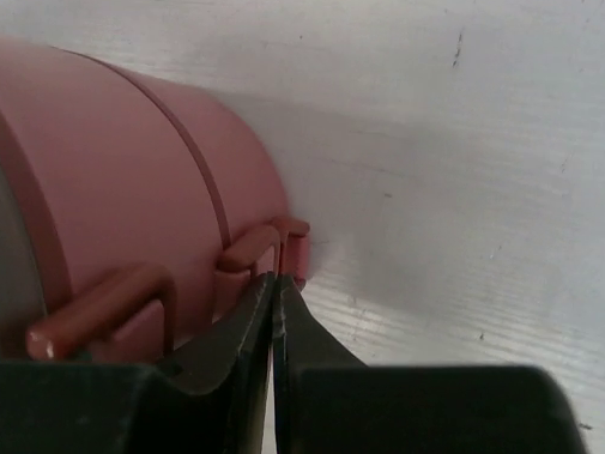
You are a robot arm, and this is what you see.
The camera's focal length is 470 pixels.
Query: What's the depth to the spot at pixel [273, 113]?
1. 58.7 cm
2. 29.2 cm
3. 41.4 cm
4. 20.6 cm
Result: 4
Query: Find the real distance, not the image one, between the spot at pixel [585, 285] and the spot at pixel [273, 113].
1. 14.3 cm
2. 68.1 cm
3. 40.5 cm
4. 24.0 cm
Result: 1
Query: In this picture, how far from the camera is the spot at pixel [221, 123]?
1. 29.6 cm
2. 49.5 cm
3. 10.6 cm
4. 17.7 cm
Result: 4
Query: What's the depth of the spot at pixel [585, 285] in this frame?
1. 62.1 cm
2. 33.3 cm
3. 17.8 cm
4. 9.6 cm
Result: 3
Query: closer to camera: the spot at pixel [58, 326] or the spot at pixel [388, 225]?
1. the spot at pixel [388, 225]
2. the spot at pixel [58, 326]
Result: 2
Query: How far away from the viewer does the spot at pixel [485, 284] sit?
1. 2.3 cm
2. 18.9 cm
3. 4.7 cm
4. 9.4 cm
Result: 2
